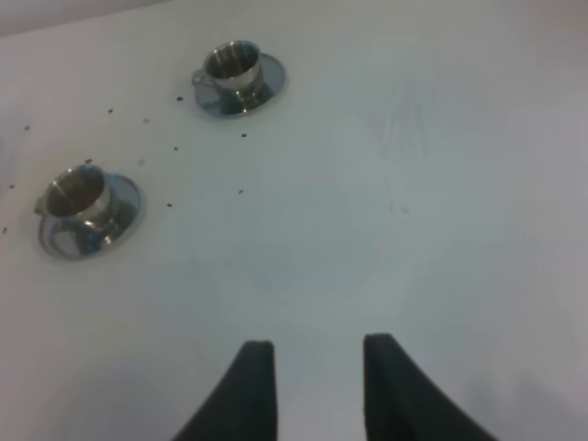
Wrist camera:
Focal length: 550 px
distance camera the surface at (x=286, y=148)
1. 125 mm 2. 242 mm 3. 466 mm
3. 466 mm
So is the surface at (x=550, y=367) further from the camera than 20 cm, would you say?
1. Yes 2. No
1. Yes
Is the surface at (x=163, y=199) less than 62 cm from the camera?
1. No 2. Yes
2. Yes
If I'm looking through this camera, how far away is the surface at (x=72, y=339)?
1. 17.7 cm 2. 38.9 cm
2. 38.9 cm
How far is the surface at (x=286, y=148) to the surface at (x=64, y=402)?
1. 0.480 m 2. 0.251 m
2. 0.251 m
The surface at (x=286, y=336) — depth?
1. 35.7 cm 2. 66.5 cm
1. 35.7 cm
